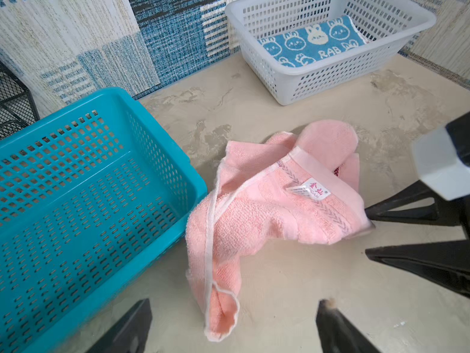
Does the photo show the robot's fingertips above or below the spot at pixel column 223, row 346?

above

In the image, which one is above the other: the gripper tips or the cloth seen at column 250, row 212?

the cloth seen at column 250, row 212

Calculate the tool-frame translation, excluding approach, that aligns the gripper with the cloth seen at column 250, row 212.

right by 0.018m, down by 0.031m

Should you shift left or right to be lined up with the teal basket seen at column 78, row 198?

left

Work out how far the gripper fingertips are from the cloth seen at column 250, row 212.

0.104m

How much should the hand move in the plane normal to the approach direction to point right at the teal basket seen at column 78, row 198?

left by 0.259m, down by 0.100m

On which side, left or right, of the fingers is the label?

right

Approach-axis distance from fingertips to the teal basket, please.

0.230m

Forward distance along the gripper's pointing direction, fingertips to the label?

0.136m

